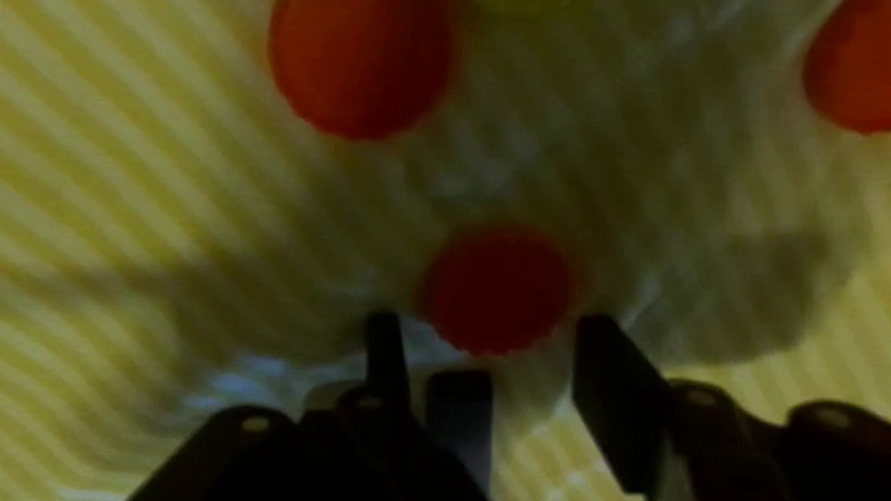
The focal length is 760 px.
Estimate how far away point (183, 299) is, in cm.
15.7
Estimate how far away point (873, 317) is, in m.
0.166
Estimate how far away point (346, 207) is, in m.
0.148
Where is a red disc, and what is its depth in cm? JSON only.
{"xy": [360, 20], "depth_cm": 12.5}
